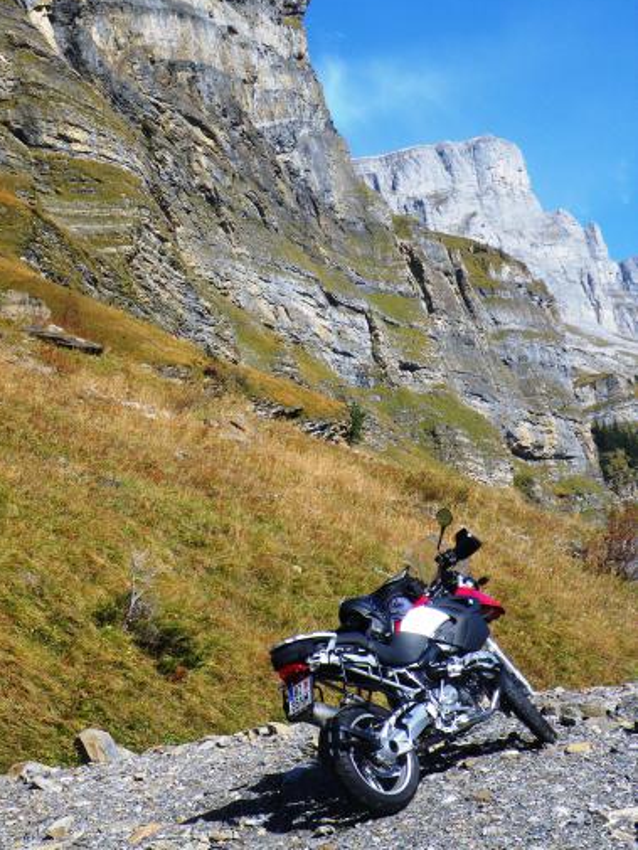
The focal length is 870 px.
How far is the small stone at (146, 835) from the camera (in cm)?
669.1
